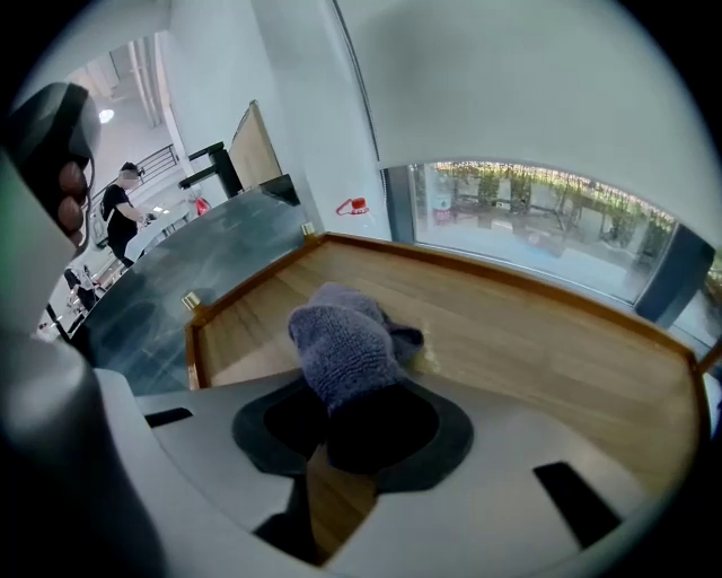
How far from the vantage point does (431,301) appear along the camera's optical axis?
164 mm

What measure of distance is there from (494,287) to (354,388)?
179mm

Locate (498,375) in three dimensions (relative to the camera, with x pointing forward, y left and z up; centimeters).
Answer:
(9.6, -10.2, -6.8)

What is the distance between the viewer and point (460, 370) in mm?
107

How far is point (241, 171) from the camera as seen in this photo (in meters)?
0.45

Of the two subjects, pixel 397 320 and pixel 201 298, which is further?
pixel 201 298

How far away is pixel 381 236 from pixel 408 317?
16.91 inches

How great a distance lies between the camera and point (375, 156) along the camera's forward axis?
1.332ft

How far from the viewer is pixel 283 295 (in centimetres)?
22.0

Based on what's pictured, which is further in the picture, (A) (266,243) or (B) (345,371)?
(A) (266,243)

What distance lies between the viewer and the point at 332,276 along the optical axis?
234mm

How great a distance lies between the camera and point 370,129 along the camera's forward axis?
359 millimetres

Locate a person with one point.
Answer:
(119, 199)

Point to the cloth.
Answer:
(345,338)

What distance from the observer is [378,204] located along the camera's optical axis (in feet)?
1.59

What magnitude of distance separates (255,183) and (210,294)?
0.39 meters

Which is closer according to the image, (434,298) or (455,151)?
(434,298)

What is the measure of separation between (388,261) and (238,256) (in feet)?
0.82

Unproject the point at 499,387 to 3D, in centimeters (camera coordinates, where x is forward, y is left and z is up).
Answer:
(8.9, -9.9, -7.4)
